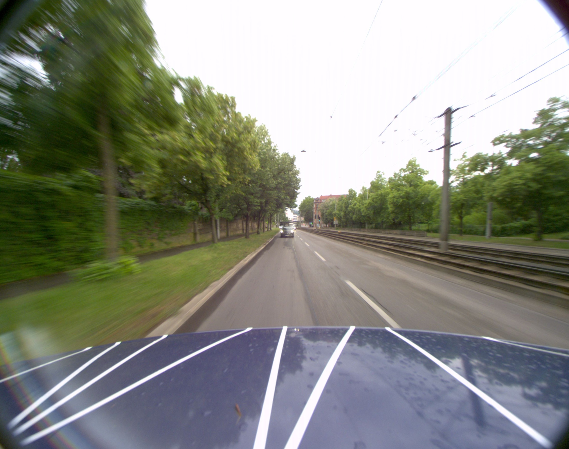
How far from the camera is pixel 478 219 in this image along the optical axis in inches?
1084

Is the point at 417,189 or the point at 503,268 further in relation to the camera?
the point at 417,189

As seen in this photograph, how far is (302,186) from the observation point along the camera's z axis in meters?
20.7

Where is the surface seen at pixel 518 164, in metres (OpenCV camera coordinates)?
(18.83, -5.02, 16.14)

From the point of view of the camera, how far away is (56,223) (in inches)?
250

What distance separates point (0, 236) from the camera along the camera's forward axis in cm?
512

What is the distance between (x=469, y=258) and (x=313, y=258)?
6.87 meters

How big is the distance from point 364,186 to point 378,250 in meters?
44.7

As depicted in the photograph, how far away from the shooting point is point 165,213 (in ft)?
39.9

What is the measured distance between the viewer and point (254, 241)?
57.5ft

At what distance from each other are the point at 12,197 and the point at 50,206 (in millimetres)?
795

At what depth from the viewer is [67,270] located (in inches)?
245

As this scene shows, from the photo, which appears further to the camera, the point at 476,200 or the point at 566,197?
the point at 476,200

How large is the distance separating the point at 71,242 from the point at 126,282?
12.5ft

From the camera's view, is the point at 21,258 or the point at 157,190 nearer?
the point at 21,258

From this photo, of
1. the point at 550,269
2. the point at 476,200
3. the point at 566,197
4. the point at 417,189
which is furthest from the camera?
the point at 417,189

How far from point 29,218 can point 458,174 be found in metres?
32.3

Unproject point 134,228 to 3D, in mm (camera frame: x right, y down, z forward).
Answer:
(-7329, 77, 9652)

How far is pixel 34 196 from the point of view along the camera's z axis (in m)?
5.67

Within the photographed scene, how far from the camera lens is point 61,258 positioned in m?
6.15

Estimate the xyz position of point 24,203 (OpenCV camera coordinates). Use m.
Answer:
(-7.18, -0.64, 5.50)

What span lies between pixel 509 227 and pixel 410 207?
11278 mm

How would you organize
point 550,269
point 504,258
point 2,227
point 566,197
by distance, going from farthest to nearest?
point 566,197 > point 504,258 > point 550,269 > point 2,227
